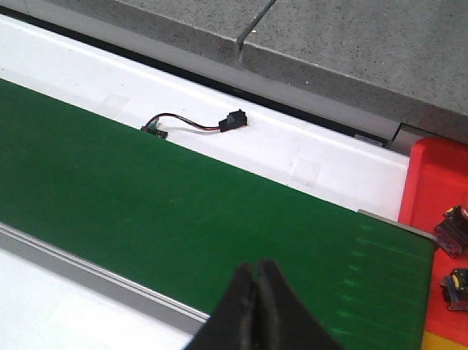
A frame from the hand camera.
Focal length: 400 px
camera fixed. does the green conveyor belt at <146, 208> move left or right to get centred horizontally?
right
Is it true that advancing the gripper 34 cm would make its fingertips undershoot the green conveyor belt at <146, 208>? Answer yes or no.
No.
